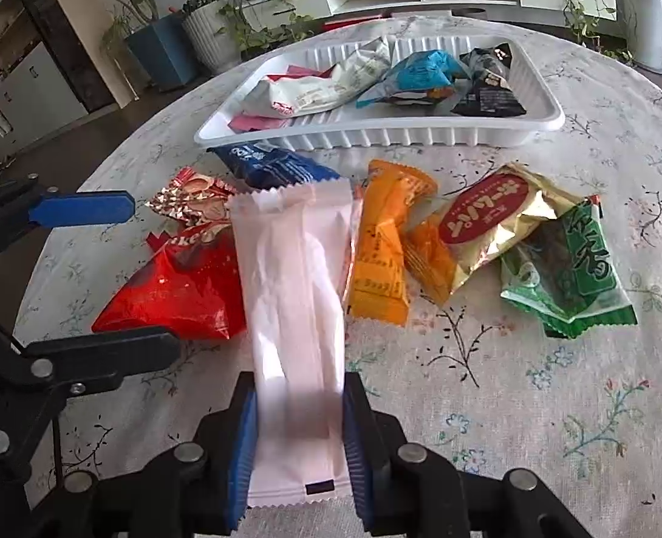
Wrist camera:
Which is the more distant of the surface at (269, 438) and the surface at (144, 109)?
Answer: The surface at (144, 109)
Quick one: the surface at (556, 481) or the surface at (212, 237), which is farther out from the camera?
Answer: The surface at (212, 237)
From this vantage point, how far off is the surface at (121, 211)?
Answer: Around 17.6 cm
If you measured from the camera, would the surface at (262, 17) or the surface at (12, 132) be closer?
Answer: The surface at (262, 17)
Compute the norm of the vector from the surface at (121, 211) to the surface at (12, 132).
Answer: Around 475.3 cm
